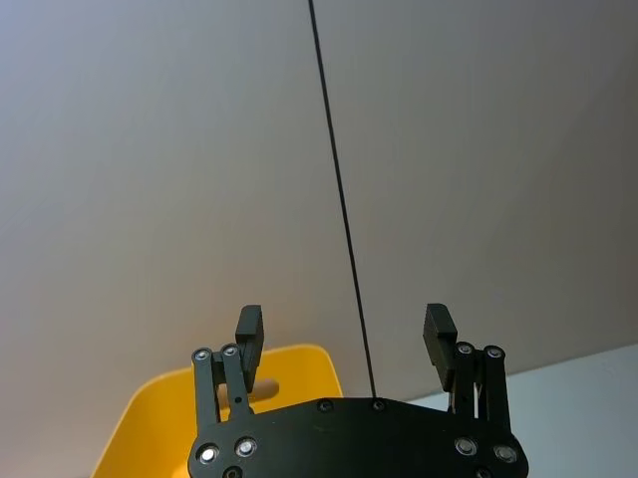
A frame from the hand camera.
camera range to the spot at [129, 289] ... 390 millimeters
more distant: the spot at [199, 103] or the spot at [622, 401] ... the spot at [622, 401]
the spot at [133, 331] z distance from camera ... 404 millimeters
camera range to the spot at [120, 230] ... 371 millimeters
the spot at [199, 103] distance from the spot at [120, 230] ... 143 millimeters
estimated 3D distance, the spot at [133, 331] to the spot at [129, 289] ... 47 millimeters
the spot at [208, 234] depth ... 385 millimeters
